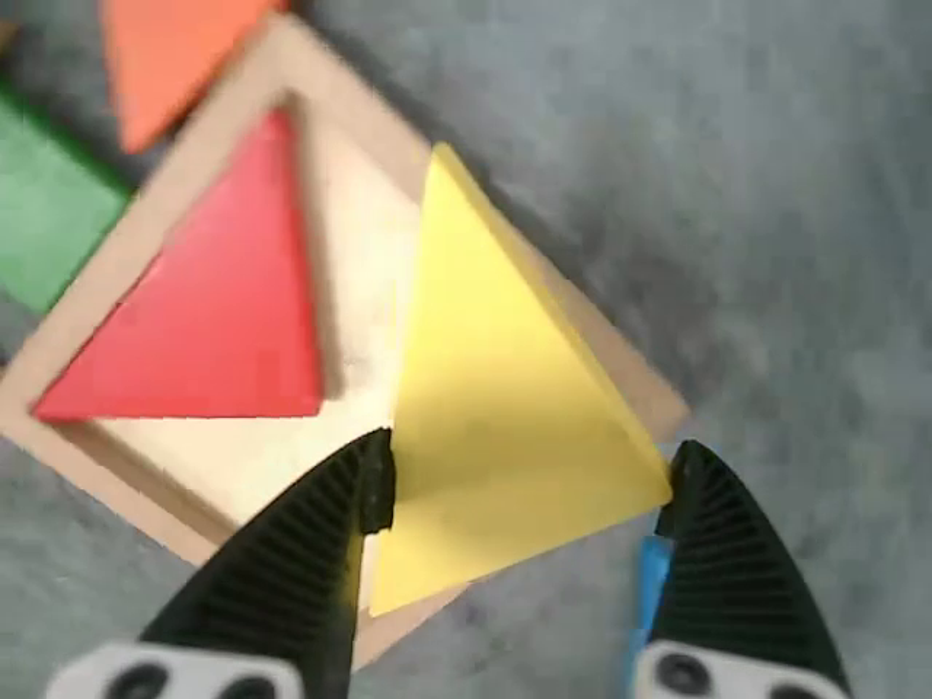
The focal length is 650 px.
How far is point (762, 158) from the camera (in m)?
0.145
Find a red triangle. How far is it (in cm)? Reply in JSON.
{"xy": [208, 338], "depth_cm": 14.9}
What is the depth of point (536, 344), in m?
0.108
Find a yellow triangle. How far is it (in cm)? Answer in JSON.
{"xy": [522, 452], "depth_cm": 11.8}
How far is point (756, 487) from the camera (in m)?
0.178
